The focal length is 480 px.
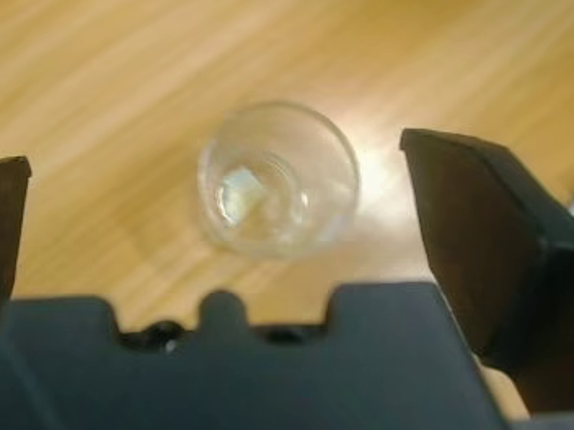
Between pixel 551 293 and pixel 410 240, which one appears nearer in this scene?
pixel 551 293

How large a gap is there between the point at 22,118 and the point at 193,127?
10.2 centimetres

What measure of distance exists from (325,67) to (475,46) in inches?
4.07

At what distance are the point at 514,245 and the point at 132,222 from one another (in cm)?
22.9

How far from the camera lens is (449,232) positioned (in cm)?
10.5

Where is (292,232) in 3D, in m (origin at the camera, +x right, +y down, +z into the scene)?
(0.003, 0.010, 0.299)

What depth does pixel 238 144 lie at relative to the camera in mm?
294

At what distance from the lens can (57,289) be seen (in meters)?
0.262

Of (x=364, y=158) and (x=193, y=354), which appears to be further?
(x=364, y=158)

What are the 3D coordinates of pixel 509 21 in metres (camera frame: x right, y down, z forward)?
(0.147, -0.130, 0.346)

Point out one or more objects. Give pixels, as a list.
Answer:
- clear glass [276,179]

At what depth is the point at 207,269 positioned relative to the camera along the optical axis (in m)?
0.284

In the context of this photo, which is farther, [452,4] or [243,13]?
[452,4]

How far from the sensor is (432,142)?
0.111 meters

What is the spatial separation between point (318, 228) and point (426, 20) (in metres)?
0.157

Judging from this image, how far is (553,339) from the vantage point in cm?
8.6

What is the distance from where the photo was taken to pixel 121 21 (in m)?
0.283

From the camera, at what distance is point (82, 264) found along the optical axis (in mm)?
267
